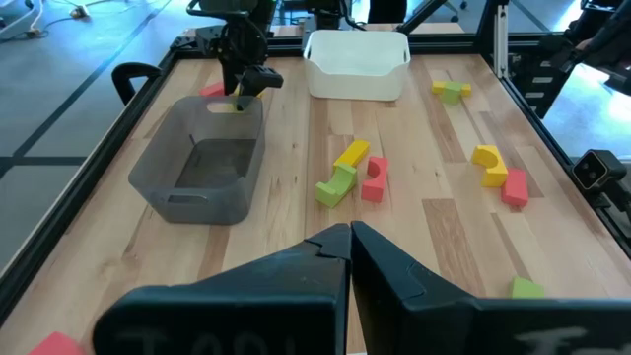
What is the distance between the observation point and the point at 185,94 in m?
0.65

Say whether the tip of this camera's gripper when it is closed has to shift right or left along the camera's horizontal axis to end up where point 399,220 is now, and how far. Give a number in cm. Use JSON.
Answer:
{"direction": "right", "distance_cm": 9.8}

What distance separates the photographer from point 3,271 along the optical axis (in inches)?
14.45

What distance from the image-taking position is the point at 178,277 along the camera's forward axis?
375mm

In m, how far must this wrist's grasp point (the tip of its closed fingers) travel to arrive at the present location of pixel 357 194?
0.35

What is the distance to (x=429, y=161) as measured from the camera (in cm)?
50.4

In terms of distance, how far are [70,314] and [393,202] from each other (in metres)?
0.41

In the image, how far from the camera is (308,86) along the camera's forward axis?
657mm

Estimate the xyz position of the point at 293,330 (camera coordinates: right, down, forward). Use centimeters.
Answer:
(-0.3, 1.7, 3.5)

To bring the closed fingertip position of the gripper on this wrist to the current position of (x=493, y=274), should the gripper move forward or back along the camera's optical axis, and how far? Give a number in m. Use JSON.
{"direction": "forward", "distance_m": 0.261}

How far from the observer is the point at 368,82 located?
0.58 meters

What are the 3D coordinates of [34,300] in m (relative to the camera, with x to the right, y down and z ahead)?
(-0.323, 0.136, 0.358)

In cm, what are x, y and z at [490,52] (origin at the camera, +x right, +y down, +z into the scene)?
(38.6, -28.6, 71.1)

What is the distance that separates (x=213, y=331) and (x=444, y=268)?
0.39 meters

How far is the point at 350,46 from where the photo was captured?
659 mm

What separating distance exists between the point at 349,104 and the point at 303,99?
92mm

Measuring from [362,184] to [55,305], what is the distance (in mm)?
401

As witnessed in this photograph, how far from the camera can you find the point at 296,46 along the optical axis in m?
0.75

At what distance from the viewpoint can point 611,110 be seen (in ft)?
6.29

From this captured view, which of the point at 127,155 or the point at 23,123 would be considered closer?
the point at 127,155

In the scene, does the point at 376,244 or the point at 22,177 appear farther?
the point at 22,177

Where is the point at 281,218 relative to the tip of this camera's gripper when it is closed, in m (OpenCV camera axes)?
(-0.061, 0.033, 0.323)

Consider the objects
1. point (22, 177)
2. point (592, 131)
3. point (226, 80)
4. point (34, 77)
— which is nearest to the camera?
point (226, 80)

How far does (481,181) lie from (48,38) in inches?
139.05

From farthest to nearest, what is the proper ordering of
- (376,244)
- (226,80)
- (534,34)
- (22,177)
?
(22,177) → (534,34) → (226,80) → (376,244)

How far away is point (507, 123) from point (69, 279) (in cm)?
69.7

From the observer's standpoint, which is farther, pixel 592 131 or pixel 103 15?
pixel 103 15
